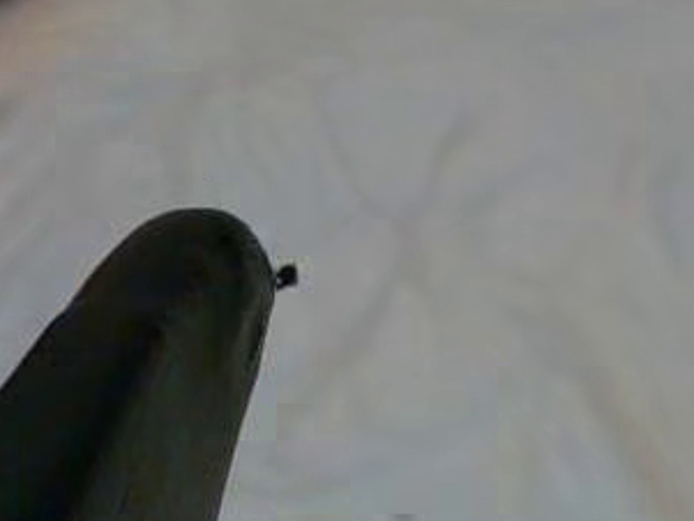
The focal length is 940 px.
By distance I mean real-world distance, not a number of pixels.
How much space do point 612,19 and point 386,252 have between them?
204 mm

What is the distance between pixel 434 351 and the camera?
0.324 meters

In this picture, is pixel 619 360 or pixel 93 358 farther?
pixel 619 360

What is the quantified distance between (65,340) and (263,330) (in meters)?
0.034

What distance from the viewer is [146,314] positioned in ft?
0.265

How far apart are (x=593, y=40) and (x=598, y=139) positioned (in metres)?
0.089

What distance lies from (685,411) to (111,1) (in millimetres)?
451

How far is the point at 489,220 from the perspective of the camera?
14.52 inches

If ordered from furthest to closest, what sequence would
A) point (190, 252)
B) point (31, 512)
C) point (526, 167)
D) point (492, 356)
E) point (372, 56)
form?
1. point (372, 56)
2. point (526, 167)
3. point (492, 356)
4. point (190, 252)
5. point (31, 512)

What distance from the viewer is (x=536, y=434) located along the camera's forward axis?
0.289m

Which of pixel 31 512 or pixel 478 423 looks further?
pixel 478 423

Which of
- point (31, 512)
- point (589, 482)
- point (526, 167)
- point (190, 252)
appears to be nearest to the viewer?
point (31, 512)

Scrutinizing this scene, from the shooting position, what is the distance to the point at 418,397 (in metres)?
0.311

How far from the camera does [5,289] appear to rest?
0.400 meters

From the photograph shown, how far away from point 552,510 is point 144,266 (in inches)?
8.20

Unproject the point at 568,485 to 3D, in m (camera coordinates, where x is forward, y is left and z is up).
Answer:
(0.274, -0.065, -0.066)

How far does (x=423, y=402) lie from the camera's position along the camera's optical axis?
1.013ft

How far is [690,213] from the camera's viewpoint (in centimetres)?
34.8

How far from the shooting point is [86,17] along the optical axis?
584 mm

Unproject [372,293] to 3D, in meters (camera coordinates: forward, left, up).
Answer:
(0.353, -0.010, -0.012)

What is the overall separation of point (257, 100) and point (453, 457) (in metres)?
0.244

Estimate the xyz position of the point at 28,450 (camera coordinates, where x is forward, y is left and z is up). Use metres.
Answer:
(0.067, 0.020, -0.012)

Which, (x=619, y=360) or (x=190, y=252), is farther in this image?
(x=619, y=360)
